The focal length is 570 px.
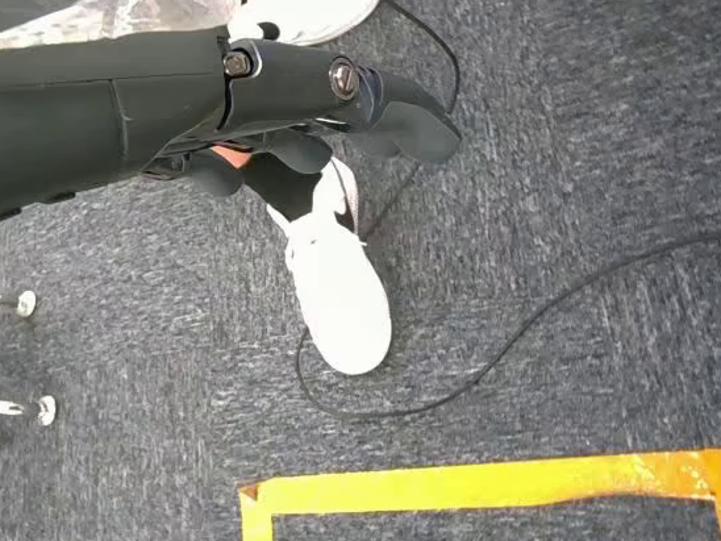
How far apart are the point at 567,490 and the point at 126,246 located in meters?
0.717

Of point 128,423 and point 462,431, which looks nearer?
point 462,431

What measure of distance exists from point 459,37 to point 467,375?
0.414 meters

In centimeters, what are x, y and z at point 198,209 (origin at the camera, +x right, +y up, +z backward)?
(-25.0, 9.3, -84.8)

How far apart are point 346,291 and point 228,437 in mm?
264

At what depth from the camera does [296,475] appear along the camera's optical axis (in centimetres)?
66.9

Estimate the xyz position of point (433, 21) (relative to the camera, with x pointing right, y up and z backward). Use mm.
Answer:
(90, 316, -748)

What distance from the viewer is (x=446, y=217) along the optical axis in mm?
673

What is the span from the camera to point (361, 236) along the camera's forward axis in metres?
0.714

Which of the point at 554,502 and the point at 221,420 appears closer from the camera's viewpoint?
the point at 554,502

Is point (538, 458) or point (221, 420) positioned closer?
point (538, 458)

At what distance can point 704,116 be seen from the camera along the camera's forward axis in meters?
0.595

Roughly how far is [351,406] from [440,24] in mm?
489

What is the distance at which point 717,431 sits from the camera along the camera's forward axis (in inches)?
20.65

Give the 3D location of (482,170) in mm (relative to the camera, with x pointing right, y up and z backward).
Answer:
(135, 113, -672)

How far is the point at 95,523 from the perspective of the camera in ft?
2.578

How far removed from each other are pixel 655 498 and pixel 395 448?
246 millimetres

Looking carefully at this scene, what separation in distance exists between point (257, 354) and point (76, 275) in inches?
16.51

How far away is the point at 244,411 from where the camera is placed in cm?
72.3

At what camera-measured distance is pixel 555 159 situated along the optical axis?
0.642 meters

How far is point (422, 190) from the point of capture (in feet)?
2.276
